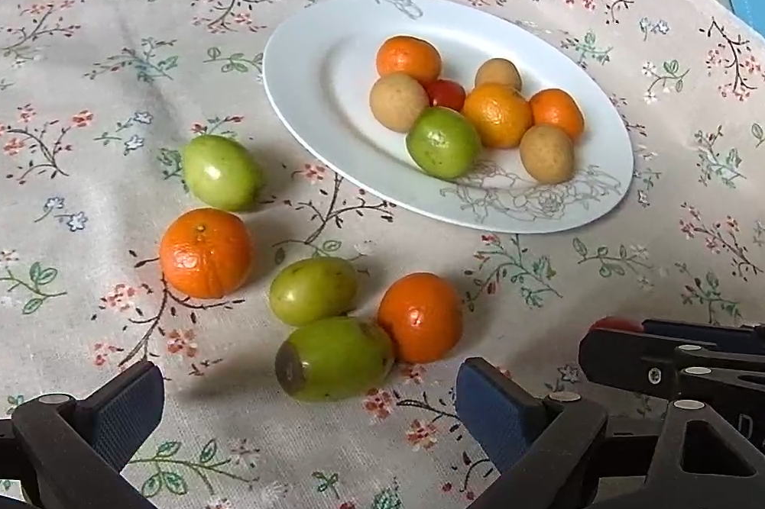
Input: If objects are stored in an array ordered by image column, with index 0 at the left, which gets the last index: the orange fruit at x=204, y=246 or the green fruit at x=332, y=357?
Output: the green fruit
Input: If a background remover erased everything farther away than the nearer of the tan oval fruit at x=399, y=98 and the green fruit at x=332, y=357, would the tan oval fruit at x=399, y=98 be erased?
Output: yes
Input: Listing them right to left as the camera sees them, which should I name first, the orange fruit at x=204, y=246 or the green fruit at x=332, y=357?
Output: the green fruit
